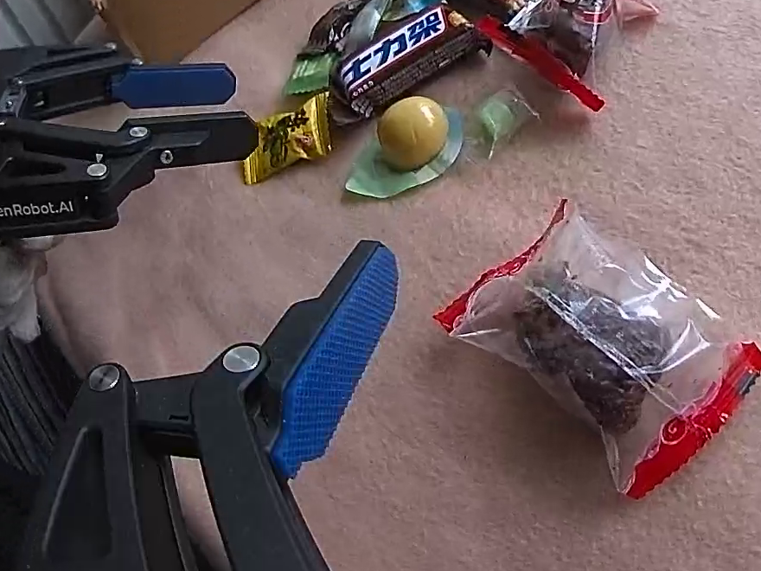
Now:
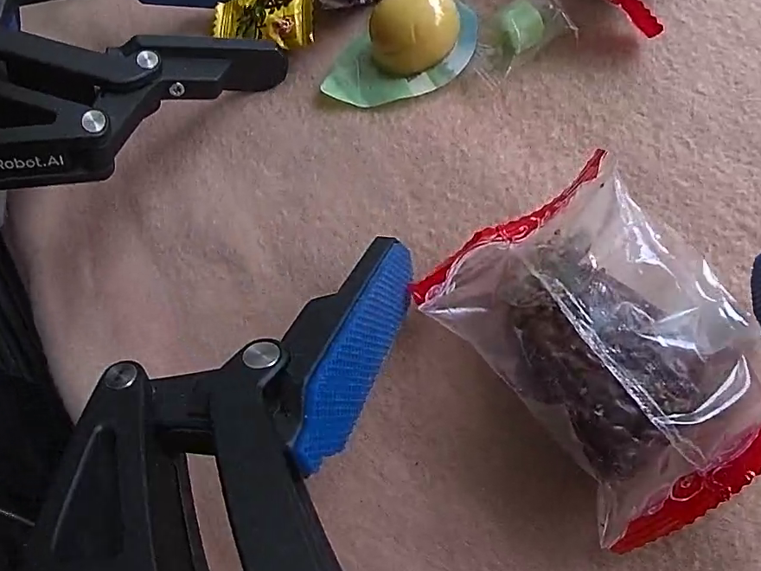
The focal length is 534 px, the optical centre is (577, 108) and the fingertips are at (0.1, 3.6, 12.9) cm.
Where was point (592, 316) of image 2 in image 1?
[572, 307]
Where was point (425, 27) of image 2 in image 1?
[421, 129]
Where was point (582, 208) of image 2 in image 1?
[556, 242]
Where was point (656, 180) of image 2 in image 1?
[616, 218]
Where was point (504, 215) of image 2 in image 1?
[502, 260]
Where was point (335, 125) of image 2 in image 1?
[362, 215]
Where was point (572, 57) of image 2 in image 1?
[539, 137]
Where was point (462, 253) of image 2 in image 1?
[474, 289]
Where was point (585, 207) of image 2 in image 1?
[558, 240]
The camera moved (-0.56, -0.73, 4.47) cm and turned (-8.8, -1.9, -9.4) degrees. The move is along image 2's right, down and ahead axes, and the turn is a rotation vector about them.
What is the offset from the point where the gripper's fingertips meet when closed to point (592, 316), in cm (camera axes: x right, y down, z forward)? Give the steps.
Same point in image 1: (572, 307)
Lens distortion: small
With the camera's turn undone = (572, 307) rotated by (8.8, 1.9, 9.4) degrees = (565, 216)
Parallax in y = 216 - 316 = -100 px
Pixels from centre = 216 - 108 = 108 px
Depth = (focal length * move down - pixels from centre * move ahead) / parallax = (534 * (-0.73) - 108 * 4.47) / (-100) = (-389.82 - 482.76) / (-100) = -872.58 / (-100) = 8.7 cm
Right of the camera ≈ 0.3 cm
Down from the camera ≈ 3.6 cm
From the fingertips = (right, down, depth) - fingertips = (0.3, 3.6, 8.7) - (0.1, 3.6, 12.9) = (0.2, 0.0, -4.2) cm
Would the fingertips close on that exact spot? maybe
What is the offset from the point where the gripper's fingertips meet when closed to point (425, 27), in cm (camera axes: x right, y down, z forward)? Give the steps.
Same point in image 1: (421, 129)
Lens distortion: small
With the camera's turn undone = (421, 129) rotated by (8.8, 1.9, 9.4) degrees = (444, 23)
Parallax in x = 444 - 425 = 19 px
Pixels from centre = 444 - 577 = -133 px
Depth = (focal length * move right - pixels from centre * move ahead) / parallax = (534 * (-0.56) - (-133) * 4.47) / 19 = (-299.04 - (-594.51)) / 19 = 295.47 / 19 = 15.6 cm
Right of the camera ≈ -4.6 cm
Down from the camera ≈ -2.5 cm
From the fingertips = (right, down, depth) - fingertips = (-4.6, -2.5, 15.6) - (0.1, 3.6, 12.9) = (-4.7, -6.1, 2.7) cm
Would the fingertips close on that exact spot? no
